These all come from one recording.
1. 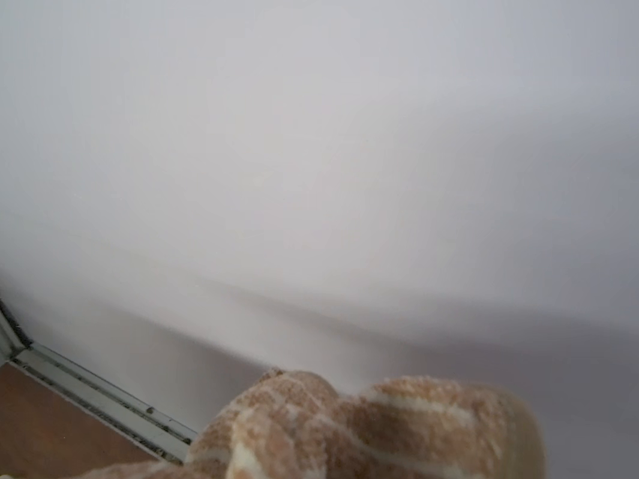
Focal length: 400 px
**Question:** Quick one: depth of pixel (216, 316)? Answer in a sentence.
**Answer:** Relative to the camera, pixel (216, 316) sits at a depth of 315 millimeters.

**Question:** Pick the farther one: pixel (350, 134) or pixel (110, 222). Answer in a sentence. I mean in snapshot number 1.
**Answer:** Of pixel (350, 134) and pixel (110, 222), the one with the larger depth is pixel (110, 222).

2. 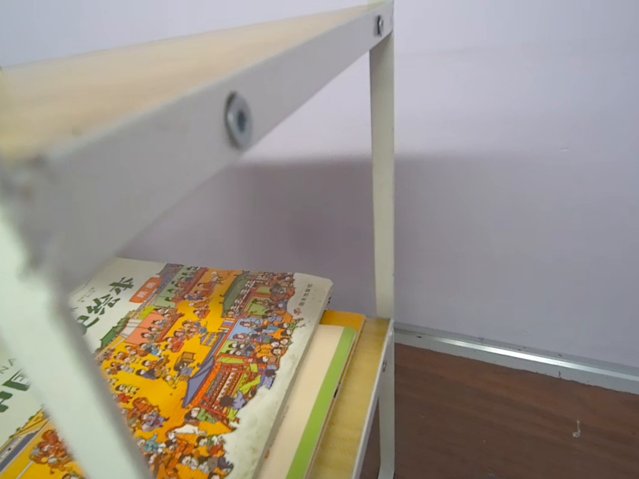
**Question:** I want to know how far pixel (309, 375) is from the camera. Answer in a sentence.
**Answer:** Seen from the camera, pixel (309, 375) lies at a depth of 234 millimeters.

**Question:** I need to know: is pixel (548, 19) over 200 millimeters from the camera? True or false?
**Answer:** true

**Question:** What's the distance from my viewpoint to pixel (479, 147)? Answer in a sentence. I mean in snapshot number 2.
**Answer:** The distance between the lens and pixel (479, 147) is 403 millimeters.

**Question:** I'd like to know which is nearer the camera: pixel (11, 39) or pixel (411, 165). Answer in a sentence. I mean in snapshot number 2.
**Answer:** Looking at pixel (11, 39) and pixel (411, 165), the camera sits closer to pixel (411, 165).

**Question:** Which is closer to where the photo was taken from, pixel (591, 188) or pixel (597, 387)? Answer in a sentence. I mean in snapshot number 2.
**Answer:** Pixel (591, 188) and pixel (597, 387) differ in depth, and the closer of them is pixel (591, 188).

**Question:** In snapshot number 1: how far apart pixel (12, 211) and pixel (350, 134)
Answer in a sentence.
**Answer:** distance from pixel (12, 211) to pixel (350, 134) is roughly 382 millimeters

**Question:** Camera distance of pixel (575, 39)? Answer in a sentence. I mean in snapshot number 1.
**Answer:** The scene depth at pixel (575, 39) is 149 millimeters.

